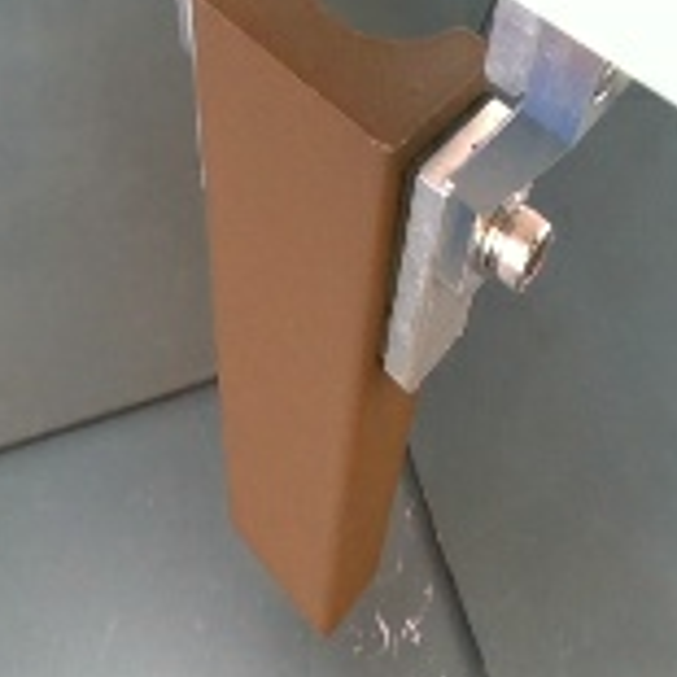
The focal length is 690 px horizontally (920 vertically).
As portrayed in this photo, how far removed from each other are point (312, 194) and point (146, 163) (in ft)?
0.84

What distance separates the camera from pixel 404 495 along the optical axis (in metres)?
0.38

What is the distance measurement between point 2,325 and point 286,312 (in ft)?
0.85

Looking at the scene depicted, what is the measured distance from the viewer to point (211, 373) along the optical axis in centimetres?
39.1

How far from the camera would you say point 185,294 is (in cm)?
37.6

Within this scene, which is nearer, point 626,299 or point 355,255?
point 355,255

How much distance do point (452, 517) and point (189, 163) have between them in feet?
0.65

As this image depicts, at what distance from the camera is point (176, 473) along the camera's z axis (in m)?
0.37

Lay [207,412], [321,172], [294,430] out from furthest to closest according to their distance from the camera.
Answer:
[207,412] > [294,430] > [321,172]

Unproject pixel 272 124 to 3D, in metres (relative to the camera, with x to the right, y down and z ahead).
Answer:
(-0.012, -0.029, 0.125)

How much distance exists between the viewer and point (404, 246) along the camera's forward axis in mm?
121

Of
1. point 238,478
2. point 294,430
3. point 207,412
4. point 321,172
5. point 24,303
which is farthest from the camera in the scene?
point 207,412

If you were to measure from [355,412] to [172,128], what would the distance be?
246 mm

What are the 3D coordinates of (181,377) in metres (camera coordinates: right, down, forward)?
(-0.090, 0.017, 0.386)

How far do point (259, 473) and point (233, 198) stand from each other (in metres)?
0.07

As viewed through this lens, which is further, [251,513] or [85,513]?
[85,513]

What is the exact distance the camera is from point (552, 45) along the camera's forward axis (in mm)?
98

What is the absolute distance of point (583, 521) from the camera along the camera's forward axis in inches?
12.69

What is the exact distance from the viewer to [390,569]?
1.196 ft

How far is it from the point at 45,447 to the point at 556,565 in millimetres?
273

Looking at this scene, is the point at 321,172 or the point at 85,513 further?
the point at 85,513

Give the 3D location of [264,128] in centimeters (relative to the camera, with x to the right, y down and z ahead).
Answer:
(-1.4, -2.9, 12.8)

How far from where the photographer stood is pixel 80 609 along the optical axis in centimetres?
33.7
